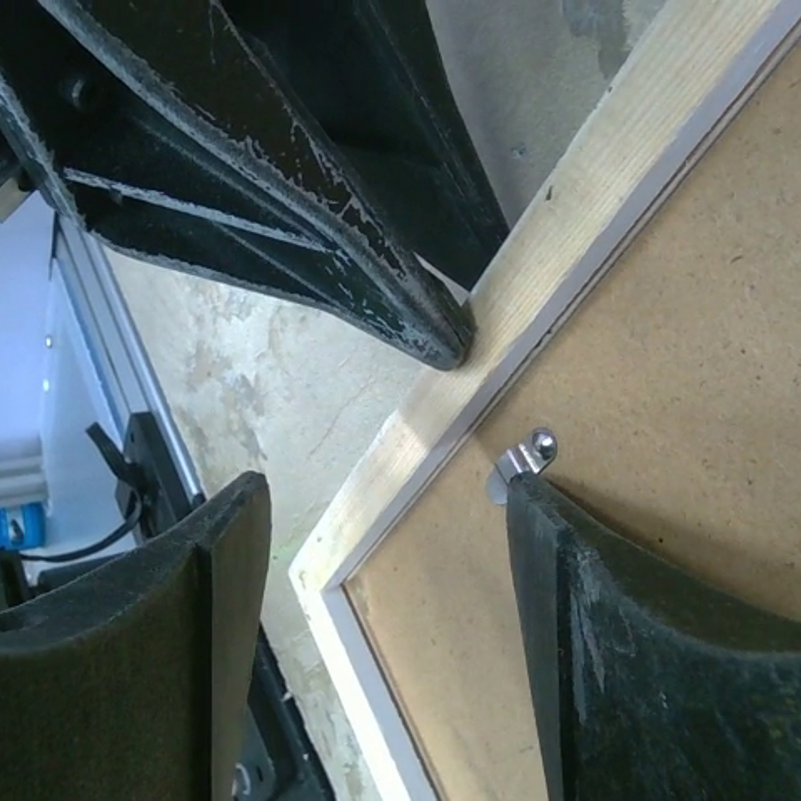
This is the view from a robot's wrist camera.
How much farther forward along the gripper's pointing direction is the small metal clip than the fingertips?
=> ~0.6 cm
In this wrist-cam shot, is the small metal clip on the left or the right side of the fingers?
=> Right
